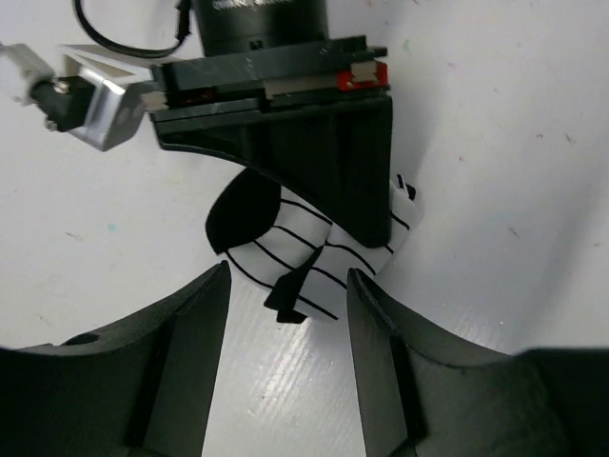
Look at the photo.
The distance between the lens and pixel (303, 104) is 15.0 centimeters.
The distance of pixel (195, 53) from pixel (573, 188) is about 25.4 centimeters.
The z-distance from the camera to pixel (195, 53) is 26.4 centimeters.
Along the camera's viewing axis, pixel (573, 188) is 19.8 centimeters out.
